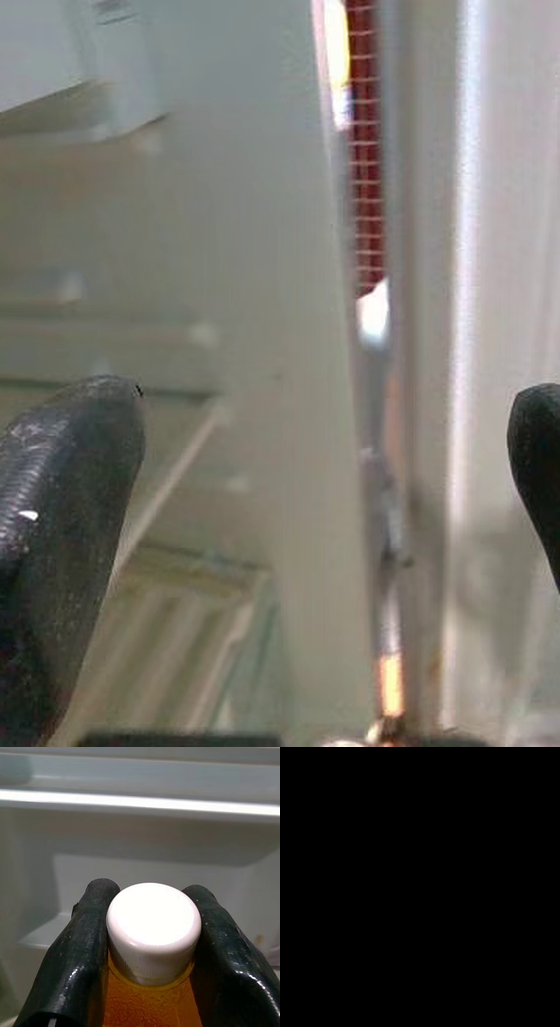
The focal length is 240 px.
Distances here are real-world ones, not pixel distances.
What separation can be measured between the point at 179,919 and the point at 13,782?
0.248m

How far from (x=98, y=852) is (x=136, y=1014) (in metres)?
0.246

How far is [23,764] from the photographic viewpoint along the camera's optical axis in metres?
0.223

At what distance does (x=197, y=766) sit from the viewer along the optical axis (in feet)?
0.655

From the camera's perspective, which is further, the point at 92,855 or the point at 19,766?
the point at 92,855

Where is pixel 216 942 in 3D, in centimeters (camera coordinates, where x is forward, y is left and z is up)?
(6.5, -2.0, -1.5)

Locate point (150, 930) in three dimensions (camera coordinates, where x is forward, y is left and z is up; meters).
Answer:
(0.064, -0.003, -0.012)

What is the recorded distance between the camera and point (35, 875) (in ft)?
1.082

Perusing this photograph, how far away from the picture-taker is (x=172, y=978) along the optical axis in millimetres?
71

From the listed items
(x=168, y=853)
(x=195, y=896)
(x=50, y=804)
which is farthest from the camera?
(x=168, y=853)

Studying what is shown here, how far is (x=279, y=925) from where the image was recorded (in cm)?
26.7

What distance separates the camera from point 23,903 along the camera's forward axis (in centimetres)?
32.9

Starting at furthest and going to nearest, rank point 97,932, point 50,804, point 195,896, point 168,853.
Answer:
point 168,853 > point 50,804 > point 195,896 > point 97,932

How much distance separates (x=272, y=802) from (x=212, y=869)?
0.108m

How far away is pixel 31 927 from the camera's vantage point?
344 millimetres

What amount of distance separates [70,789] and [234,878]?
0.221 m

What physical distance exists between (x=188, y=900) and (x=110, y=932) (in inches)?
1.03

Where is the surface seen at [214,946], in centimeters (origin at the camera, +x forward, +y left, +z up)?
(6.4, -2.0, -1.6)

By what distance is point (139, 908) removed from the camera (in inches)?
2.76

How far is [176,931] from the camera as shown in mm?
65

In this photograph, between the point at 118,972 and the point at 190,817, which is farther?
the point at 190,817

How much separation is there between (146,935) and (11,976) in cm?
36.9

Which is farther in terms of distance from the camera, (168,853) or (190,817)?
(168,853)
